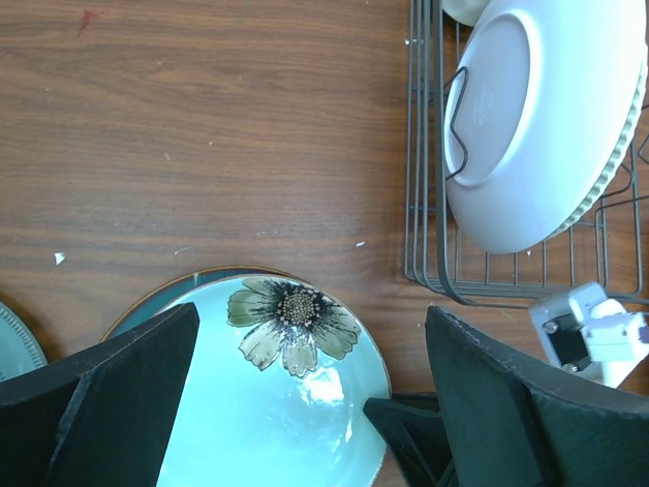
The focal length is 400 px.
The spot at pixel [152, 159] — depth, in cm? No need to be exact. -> About 32 cm.
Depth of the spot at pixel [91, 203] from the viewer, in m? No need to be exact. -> About 0.31 m.
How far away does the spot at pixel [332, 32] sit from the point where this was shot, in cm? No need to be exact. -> About 37 cm.
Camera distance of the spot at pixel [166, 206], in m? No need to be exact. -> About 0.32 m.
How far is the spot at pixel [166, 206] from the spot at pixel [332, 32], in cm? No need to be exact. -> About 22 cm.
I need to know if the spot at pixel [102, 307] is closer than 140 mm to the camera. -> Nope.
